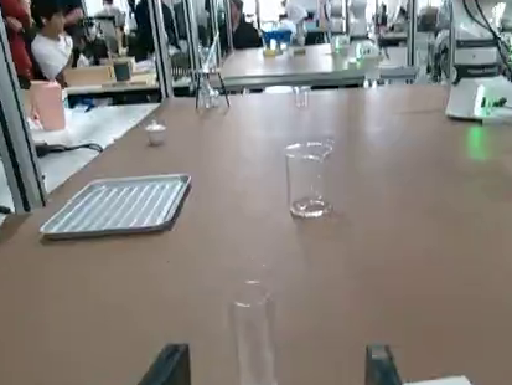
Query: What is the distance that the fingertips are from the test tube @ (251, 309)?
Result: Roughly 5.2 cm
